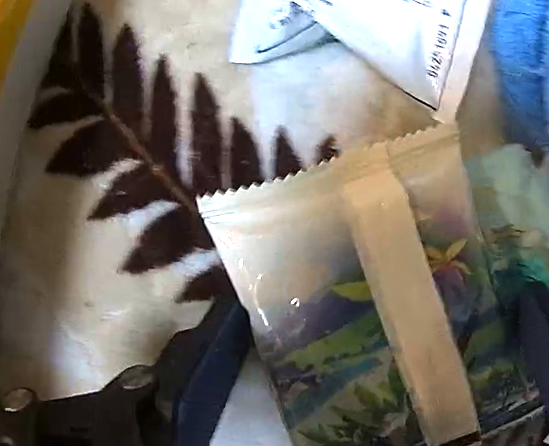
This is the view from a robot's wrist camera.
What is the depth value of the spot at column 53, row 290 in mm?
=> 123 mm
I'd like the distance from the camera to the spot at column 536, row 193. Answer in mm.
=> 112 mm
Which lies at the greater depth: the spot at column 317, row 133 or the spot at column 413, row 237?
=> The spot at column 317, row 133
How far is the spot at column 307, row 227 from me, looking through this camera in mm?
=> 107 mm
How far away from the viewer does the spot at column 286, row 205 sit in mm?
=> 108 mm
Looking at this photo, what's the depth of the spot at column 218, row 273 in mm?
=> 125 mm
